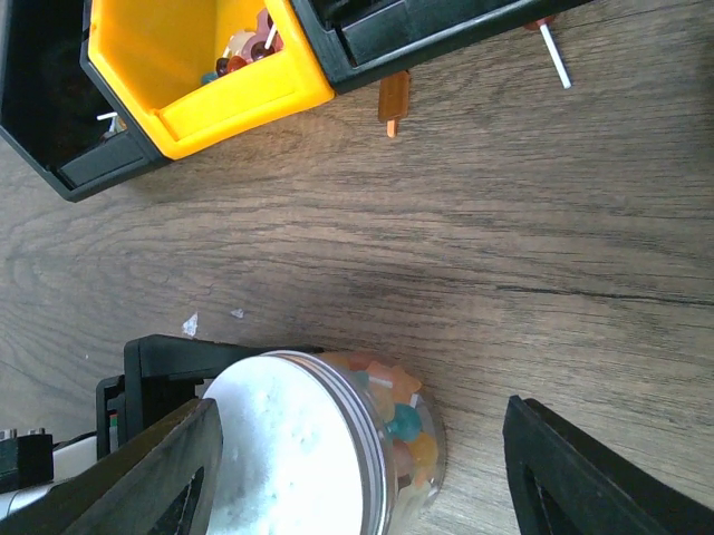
Roughly how far is the spot at pixel (281, 292) from the spot at pixel (359, 240) in the actual scene? Measure in cm. Tell me briefly.

~5.6 cm

Can you tell how far the spot at pixel (290, 382) is from the camera? Measure in cm. Tell me briefly.

Around 14.8 cm.

Tell which is farther away: the spot at pixel (421, 143) or the spot at pixel (223, 288). Tell me briefly.

The spot at pixel (223, 288) sits farther back.

What's the depth of the spot at pixel (325, 237) in this frame? Measure in cm. Tell me briefly.

About 23.3 cm.

Depth reading at the spot at pixel (359, 240)? Measure in cm. Tell me briefly.

Its depth is about 22.2 cm.

Range to the spot at pixel (281, 292)? Measure in cm. Tell me briefly.

About 24.4 cm.

For this image, determine the depth of the spot at pixel (320, 215). Measure in cm. Tell me briefly.

Around 23.7 cm.

